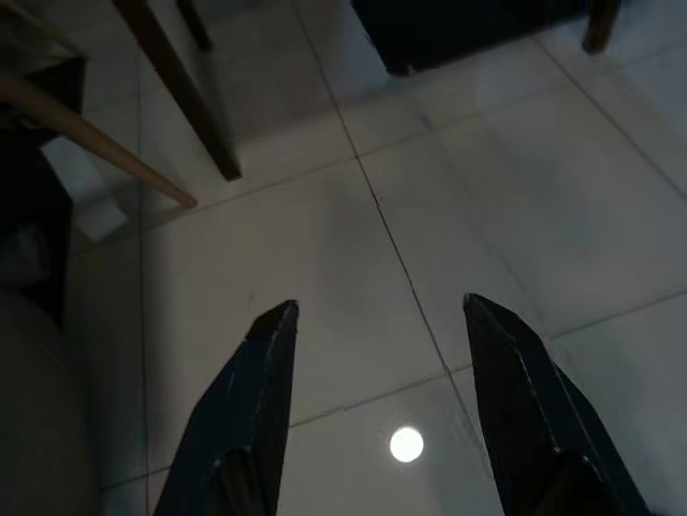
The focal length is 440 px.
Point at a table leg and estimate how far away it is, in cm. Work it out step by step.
Position in the image: (177, 90)
Endpoints: (169, 93), (191, 79)
Apparent size = sqrt((191 - 169)**2 + (93 - 79)**2) = 26 px
True size ~ 4.9 cm
Depth = focal length * true size / apparent size = 440 * 4.9 / 26 = 82.9 cm
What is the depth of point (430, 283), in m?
0.83
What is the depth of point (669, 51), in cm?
101.4
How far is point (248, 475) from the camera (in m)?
0.07
